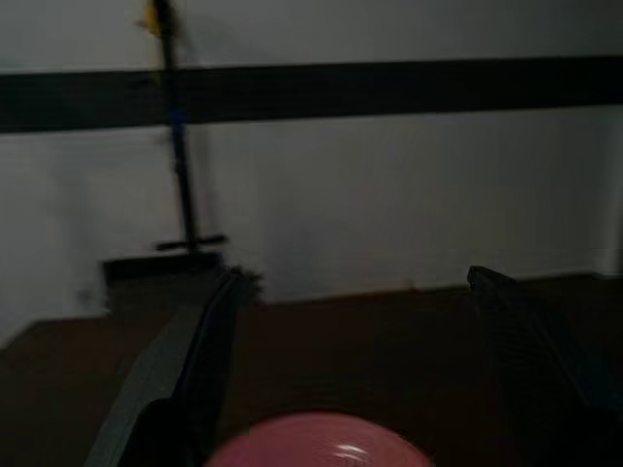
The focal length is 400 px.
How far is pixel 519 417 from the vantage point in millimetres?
88

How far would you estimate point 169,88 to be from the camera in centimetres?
118.3

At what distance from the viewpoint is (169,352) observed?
0.079 metres

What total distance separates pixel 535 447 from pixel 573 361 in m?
0.024

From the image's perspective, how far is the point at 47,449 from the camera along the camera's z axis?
1.302 feet

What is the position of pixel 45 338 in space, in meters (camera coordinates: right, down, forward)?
(-0.425, 0.178, 0.622)

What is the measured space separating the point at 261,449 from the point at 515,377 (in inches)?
12.74

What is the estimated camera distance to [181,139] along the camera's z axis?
1.207 meters

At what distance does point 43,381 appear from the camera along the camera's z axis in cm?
50.7

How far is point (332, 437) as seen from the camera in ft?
1.172

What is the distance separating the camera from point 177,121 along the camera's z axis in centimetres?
119.7

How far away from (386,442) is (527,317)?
317mm

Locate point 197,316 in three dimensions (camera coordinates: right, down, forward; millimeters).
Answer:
(-27, 21, 93)

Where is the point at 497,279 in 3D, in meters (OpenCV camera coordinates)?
(0.049, 0.014, 0.104)

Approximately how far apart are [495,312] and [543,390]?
22mm

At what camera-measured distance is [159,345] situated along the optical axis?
0.281ft

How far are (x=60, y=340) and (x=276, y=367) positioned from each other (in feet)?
1.200
